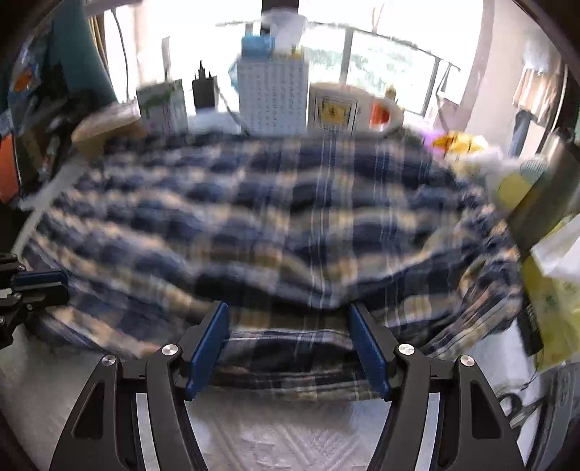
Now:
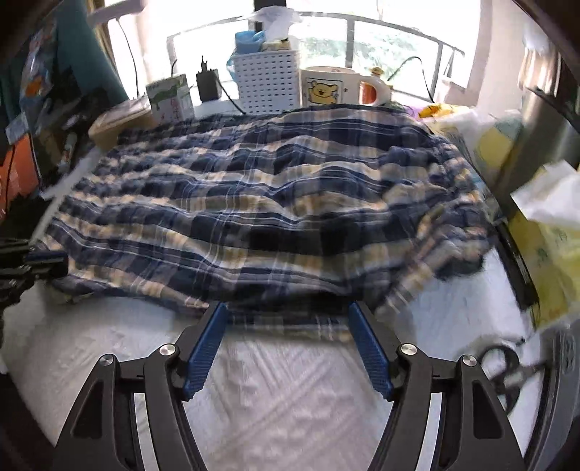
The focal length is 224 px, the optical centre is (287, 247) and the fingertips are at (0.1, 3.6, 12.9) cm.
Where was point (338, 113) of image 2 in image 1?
[363, 148]
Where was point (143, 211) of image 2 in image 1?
[132, 251]
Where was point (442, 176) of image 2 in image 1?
[473, 225]
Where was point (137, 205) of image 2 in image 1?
[125, 243]
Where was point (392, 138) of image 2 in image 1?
[418, 179]
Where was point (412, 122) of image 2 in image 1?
[440, 161]
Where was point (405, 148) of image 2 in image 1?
[433, 190]
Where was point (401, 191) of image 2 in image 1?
[438, 240]
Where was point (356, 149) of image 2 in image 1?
[383, 188]
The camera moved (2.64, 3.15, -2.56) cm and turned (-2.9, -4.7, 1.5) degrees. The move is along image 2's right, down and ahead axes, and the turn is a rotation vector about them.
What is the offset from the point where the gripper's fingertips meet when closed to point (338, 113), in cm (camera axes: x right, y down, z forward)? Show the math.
In image 1: (363, 148)
Lens distortion: large, but it mostly cancels out here
With the camera's turn undone = (363, 148) rotated by (2.9, 4.7, -1.5) degrees = (383, 128)
Parallax in x = 383 - 338 = 45 px
Pixels from centre = 383 - 287 = 96 px
Depth = (focal length * move right - pixels from centre * move ahead) / parallax = (224 * 2.64 - 96 * (-2.56)) / 45 = (591.36 - (-245.76)) / 45 = 837.12 / 45 = 18.6 cm
Right of the camera: about 4.9 cm
Down from the camera: about -13.1 cm
From the fingertips = (right, down, depth) - fingertips = (4.9, -13.1, 18.6) - (0.1, 3.6, 12.9) = (4.8, -16.7, 5.7) cm
Between the fingers? no
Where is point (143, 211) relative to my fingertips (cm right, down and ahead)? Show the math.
In image 1: (132, 251)
Lens distortion: too large to triangulate
Depth: about 15.9 cm
Right of the camera: about -12.2 cm
Down from the camera: about -3.1 cm
From the fingertips = (right, down, depth) - fingertips = (-12.2, -3.1, 15.9) - (0.1, 3.6, 12.9) = (-12.3, -6.7, 3.0) cm
Between the fingers? no
